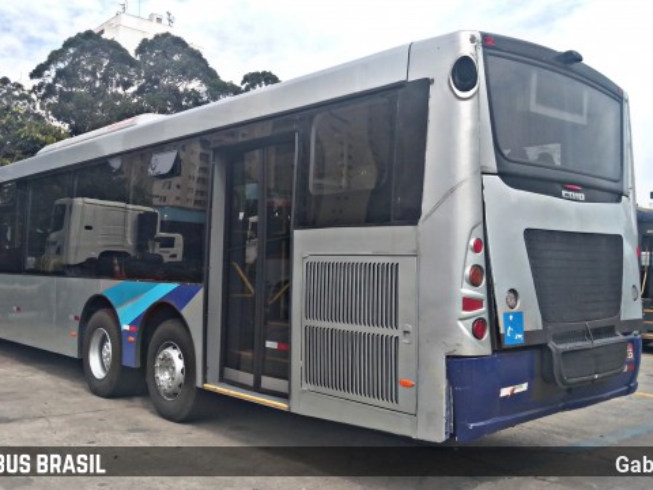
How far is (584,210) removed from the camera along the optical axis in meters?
5.06

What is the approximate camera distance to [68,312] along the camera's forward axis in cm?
839

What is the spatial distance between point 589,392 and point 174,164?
14.6 ft

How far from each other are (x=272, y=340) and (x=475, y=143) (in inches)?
96.4

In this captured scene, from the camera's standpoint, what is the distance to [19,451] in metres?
5.49

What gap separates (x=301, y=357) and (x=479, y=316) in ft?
5.07

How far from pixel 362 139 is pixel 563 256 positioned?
1744 mm

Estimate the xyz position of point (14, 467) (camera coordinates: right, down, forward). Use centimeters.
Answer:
(-247, 176, 512)

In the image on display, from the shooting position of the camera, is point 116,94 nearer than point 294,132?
No

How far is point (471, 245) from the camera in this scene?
4109mm

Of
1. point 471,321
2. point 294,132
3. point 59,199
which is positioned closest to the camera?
point 471,321

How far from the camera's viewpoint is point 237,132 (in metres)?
5.86

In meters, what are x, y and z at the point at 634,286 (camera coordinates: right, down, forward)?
(2.67, 0.36, 5.52)

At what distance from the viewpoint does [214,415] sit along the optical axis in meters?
6.67

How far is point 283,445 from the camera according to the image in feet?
19.0

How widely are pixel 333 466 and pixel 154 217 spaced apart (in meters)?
3.26

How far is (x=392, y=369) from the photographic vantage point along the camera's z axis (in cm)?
435

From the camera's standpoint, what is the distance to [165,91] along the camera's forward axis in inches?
1204

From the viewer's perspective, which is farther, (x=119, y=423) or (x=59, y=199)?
(x=59, y=199)

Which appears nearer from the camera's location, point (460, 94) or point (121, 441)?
point (460, 94)

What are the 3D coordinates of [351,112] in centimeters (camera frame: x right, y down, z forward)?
(19, -100, 481)

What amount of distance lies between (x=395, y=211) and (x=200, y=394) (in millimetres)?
3035

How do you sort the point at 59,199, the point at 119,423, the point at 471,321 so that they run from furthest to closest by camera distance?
1. the point at 59,199
2. the point at 119,423
3. the point at 471,321
